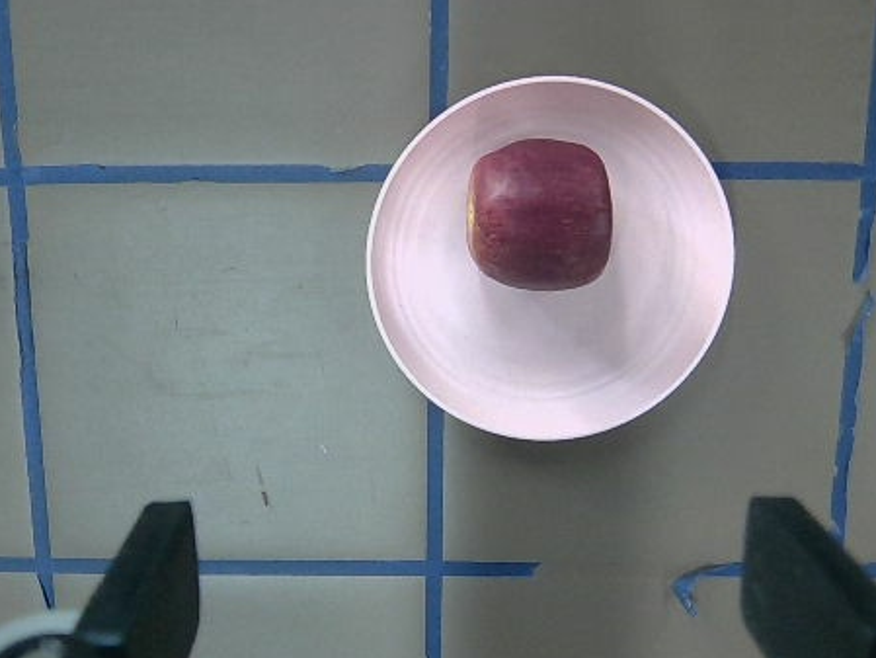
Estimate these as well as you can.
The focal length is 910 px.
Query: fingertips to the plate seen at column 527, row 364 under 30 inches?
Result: Yes.
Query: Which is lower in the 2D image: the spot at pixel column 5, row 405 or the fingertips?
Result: In the 2D image, the fingertips appear lower than the spot at pixel column 5, row 405.
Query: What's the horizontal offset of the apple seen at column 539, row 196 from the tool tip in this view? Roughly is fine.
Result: 2 inches right, roughly.
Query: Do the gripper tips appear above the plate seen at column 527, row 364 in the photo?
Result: No.
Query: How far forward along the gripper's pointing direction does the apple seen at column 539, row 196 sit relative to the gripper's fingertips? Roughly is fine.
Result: That'd be 11 inches.
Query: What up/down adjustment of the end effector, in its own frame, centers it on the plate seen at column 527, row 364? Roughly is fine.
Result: It's 3 inches down in the gripper's frame.
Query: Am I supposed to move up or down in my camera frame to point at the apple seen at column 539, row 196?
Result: Move up in the image.
